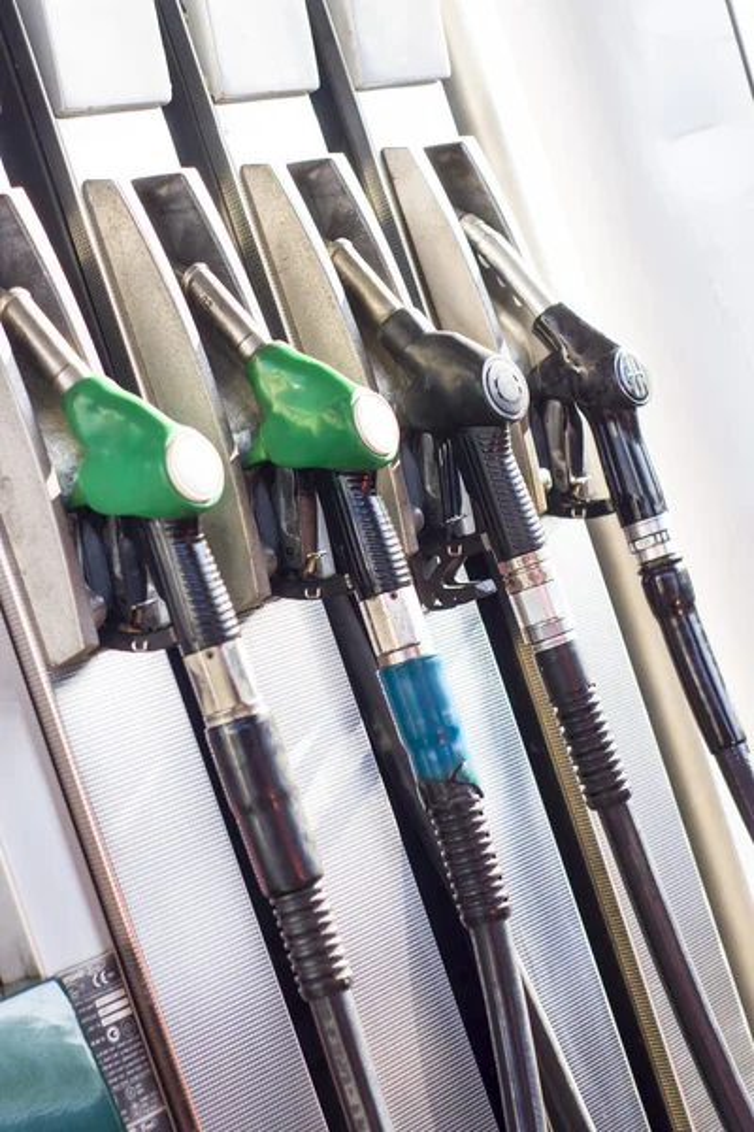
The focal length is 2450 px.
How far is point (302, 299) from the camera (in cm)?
231.4
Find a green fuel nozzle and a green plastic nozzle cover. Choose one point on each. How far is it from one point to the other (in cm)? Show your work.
Green fuel nozzle: at (298, 393), depth: about 213.8 cm
Green plastic nozzle cover: at (129, 455), depth: about 201.5 cm
Gap across the image: about 14.9 cm
Depth gap = 213.8 - 201.5 = 12.3 cm
Total distance = sqrt(gap across the image^2 + depth gap^2) = sqrt(14.9^2 + 12.3^2) = 19.3 cm
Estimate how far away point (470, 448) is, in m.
2.25
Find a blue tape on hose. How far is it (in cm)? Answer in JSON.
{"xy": [428, 719], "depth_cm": 214.2}
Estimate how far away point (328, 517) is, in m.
2.19
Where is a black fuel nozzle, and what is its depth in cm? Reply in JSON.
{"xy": [455, 402], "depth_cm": 222.3}
